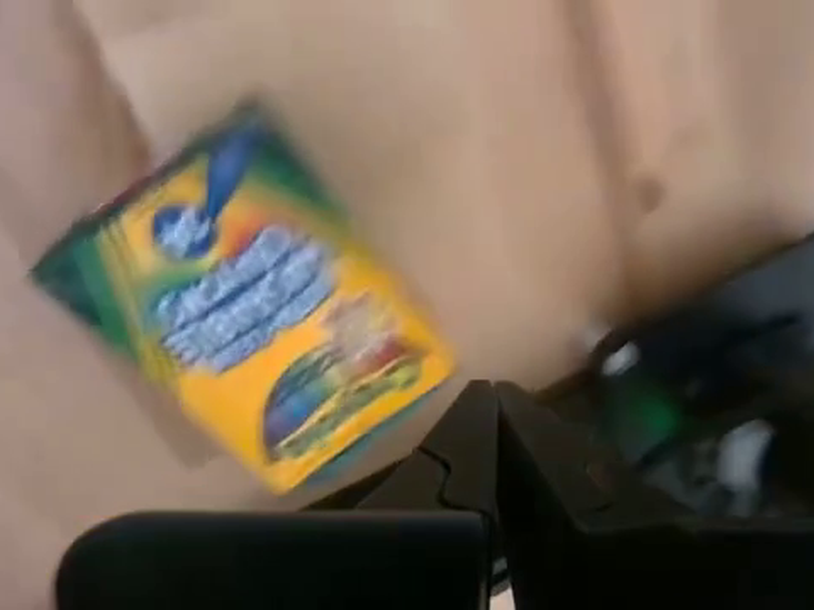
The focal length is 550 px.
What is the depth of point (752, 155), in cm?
21.5
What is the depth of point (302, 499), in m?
0.210
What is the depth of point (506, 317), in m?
0.209
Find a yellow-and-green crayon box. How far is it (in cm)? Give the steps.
Location: (212, 271)
Opposite edges: (160, 381), (348, 232)
Size in the image = sqrt((348 - 160)^2 + (381 - 232)^2) = 240 px
Actual size ≈ 6.7 cm
Depth = focal length * actual size / size in the image = 550 * 6.7 / 240 = 15.4 cm
